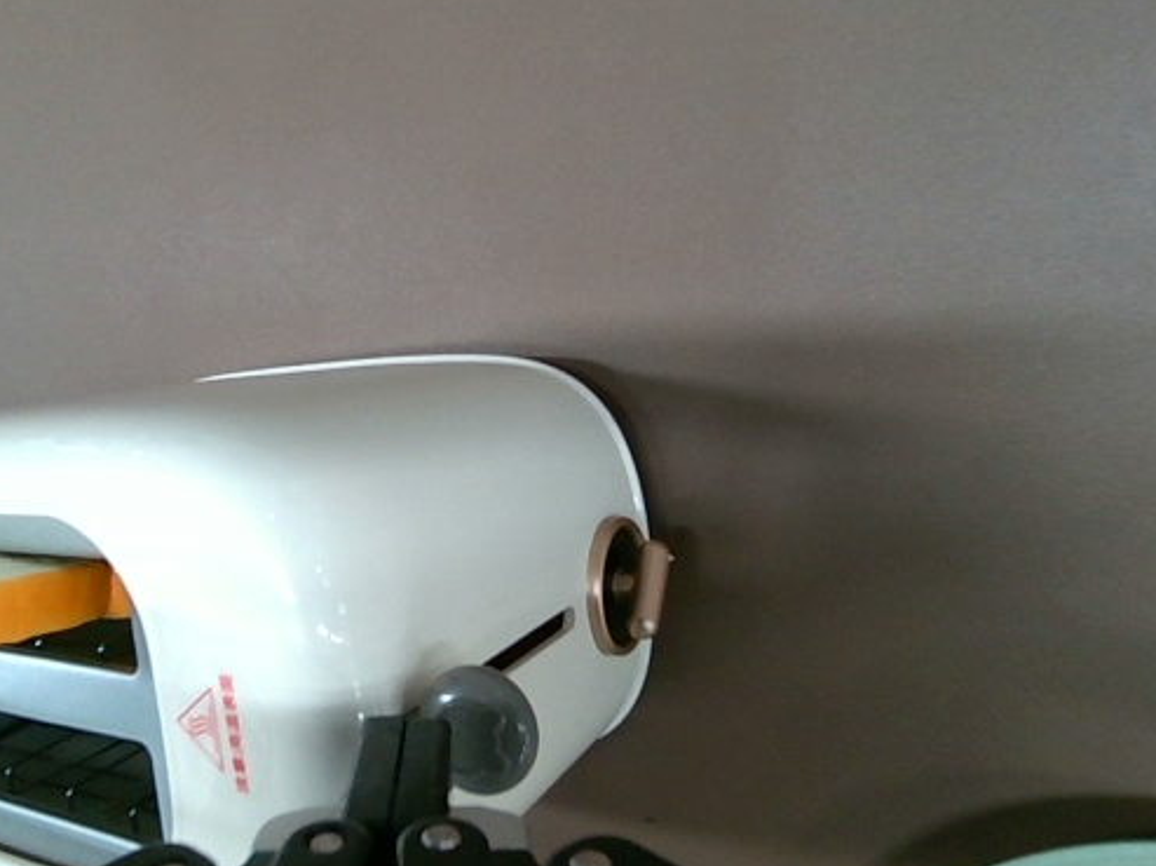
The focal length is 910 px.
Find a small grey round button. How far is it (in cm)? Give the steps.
Position in the image: (479, 731)
Opposite edges: (457, 669), (510, 787)
Apparent size = √((510 − 457)² + (787 − 669)²) = 129 px
True size ≈ 2.3 cm
Depth = focal length × true size ÷ apparent size = 910 × 2.3 ÷ 129 = 16.2 cm
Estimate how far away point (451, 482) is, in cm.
20.9
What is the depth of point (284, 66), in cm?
35.0
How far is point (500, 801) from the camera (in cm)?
21.8
